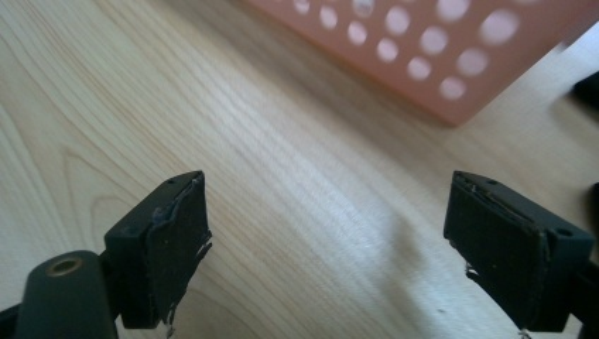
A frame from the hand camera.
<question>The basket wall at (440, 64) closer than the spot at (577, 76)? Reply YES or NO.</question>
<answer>YES.</answer>
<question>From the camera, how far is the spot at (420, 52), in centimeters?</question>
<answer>Around 11.6cm.</answer>
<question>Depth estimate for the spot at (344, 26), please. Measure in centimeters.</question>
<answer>Around 13.2cm.</answer>
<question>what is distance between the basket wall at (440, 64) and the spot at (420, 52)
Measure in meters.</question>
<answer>Around 0.009m.</answer>
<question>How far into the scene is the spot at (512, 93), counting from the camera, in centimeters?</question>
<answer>Around 14.6cm.</answer>
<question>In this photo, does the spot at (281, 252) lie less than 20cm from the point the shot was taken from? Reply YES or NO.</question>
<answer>YES.</answer>
